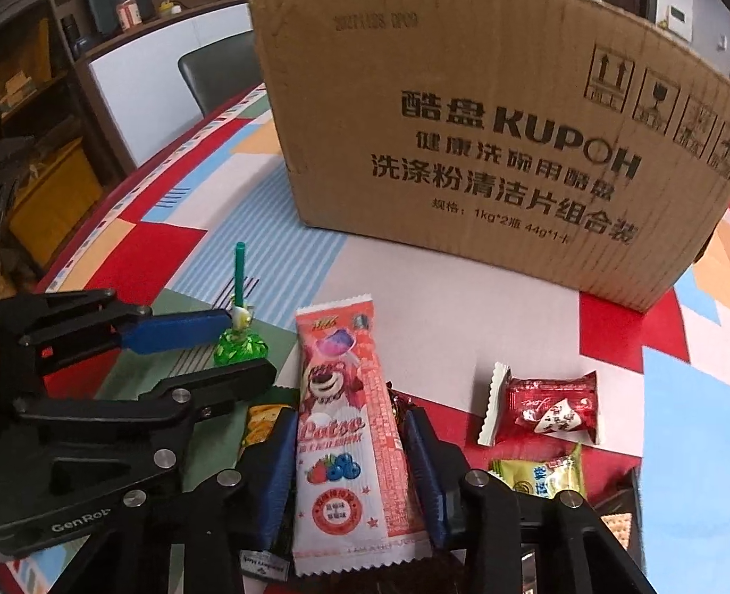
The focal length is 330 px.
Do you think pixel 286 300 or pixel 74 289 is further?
pixel 74 289

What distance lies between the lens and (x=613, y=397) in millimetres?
126

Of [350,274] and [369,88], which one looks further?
[350,274]

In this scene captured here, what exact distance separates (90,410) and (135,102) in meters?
1.00

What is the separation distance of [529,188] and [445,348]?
0.09 m

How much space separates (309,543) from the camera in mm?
75

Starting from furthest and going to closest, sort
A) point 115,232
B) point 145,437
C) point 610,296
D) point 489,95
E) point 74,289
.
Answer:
point 115,232
point 74,289
point 610,296
point 489,95
point 145,437

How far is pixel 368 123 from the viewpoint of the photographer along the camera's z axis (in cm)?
13.2

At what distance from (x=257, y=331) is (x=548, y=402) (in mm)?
144

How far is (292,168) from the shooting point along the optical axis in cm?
16.9

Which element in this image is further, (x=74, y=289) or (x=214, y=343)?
(x=74, y=289)

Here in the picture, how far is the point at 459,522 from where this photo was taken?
0.06m

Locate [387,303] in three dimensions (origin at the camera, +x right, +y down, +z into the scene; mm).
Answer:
(12, 3, 170)

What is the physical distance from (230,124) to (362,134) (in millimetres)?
315

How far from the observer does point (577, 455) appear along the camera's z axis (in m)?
0.10

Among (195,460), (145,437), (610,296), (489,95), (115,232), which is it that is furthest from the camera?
(115,232)

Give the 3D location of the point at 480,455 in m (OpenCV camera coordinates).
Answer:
(0.049, 0.065, 0.119)

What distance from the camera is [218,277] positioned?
19.2 centimetres

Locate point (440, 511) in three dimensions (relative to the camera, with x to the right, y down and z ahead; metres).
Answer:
(0.019, 0.052, 0.066)

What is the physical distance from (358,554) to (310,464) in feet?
0.11

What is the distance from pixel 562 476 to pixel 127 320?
19.9 centimetres

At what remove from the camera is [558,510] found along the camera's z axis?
0.06m

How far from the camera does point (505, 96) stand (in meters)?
0.10
